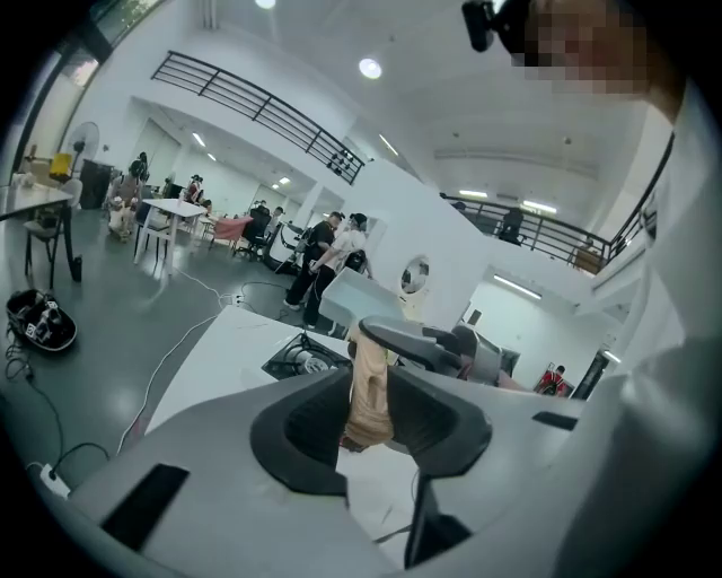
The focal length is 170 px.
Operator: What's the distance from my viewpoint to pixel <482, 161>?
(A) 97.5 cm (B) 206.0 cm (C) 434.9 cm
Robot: C
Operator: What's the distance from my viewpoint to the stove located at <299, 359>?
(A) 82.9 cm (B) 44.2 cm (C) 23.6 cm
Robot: B
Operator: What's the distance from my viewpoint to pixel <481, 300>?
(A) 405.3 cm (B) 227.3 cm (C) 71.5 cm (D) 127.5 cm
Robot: A
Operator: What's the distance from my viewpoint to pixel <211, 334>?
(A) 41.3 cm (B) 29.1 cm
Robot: A
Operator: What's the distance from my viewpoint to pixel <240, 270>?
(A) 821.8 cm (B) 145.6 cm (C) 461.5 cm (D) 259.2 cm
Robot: D
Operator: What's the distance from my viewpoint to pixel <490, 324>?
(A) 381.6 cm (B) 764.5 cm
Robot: A
